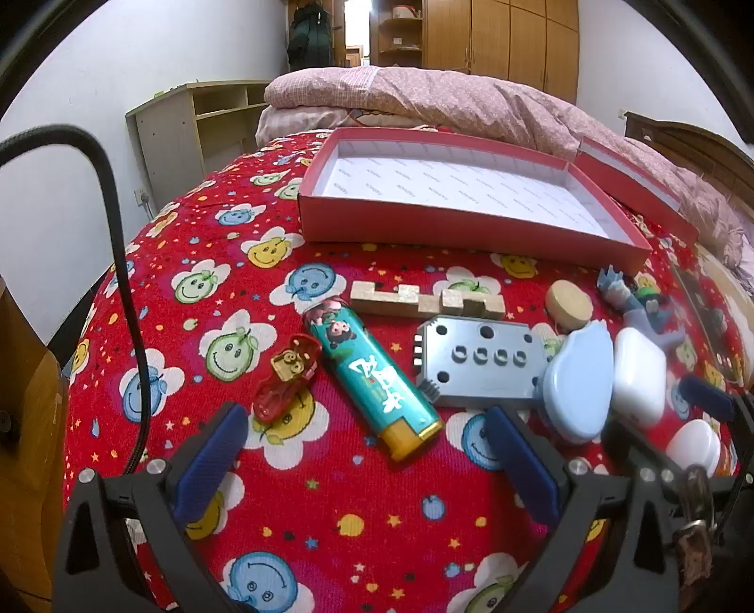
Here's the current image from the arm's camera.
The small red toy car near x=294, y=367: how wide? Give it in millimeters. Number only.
14

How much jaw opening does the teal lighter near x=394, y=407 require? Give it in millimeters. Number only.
22

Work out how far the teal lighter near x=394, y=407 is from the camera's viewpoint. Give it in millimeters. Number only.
102

